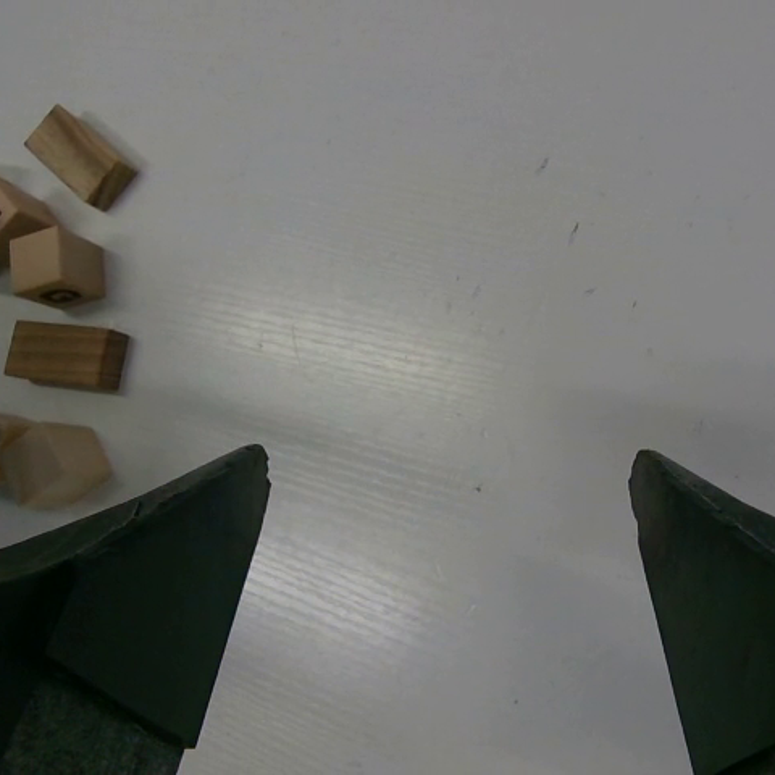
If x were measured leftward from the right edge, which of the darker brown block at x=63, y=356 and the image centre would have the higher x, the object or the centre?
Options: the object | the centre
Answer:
the object
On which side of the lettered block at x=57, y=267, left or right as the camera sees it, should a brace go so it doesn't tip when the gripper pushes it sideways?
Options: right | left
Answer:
left
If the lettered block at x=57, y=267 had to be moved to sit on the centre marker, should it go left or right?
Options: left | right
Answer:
right
